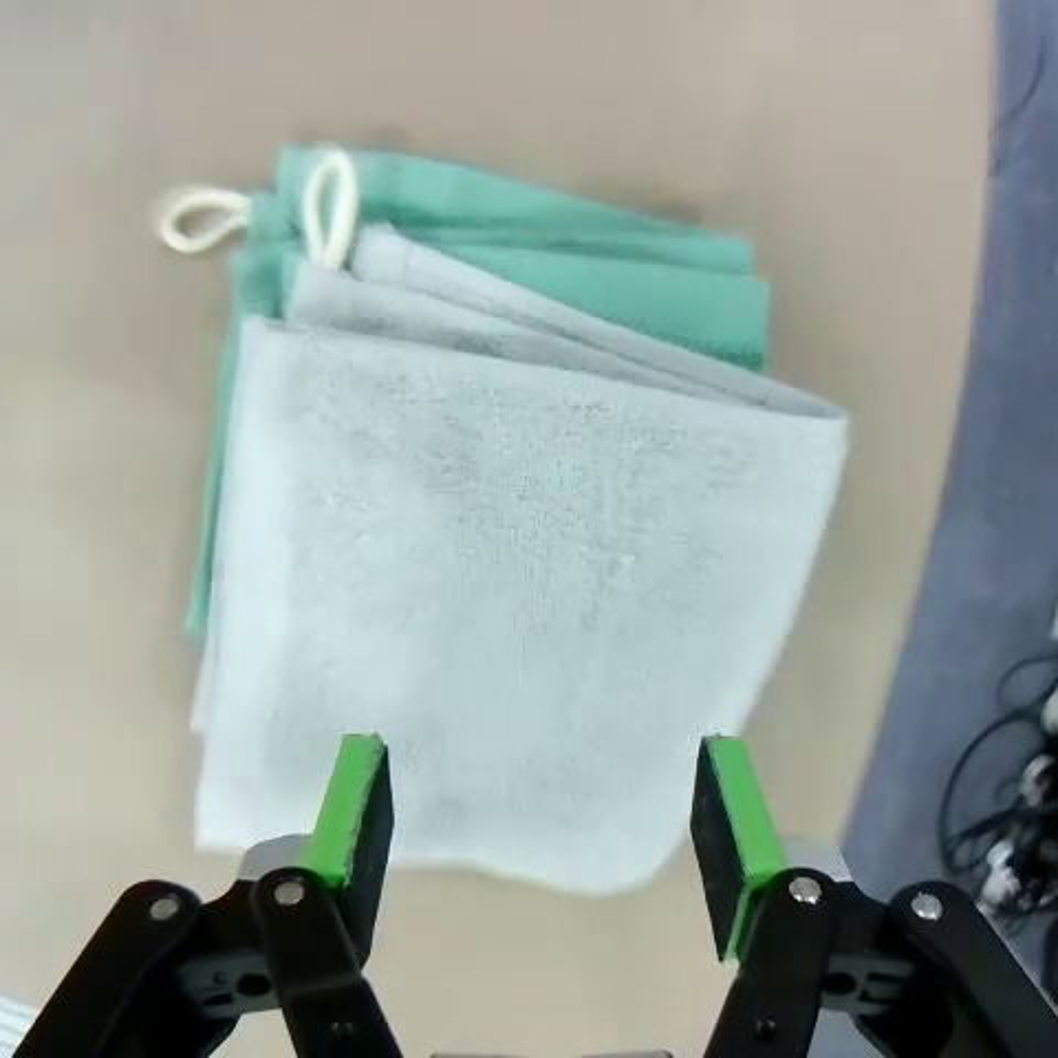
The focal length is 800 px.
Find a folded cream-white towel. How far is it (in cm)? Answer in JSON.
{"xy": [505, 583], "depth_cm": 24.3}
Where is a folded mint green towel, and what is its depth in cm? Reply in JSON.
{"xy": [569, 252], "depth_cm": 22.9}
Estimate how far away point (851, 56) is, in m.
0.236
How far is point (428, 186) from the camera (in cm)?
23.8
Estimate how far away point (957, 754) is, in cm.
135.1
